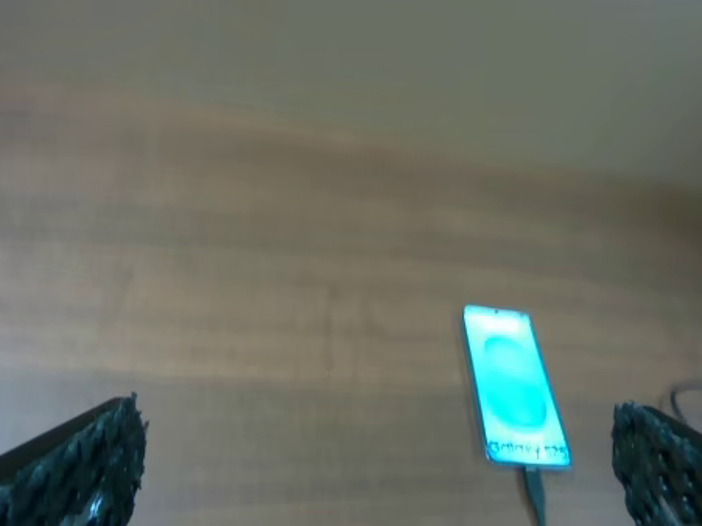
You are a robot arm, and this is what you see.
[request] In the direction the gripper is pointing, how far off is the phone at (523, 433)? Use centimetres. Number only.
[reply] 21.7
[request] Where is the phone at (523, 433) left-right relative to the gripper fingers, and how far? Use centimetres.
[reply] 10.5 to the right
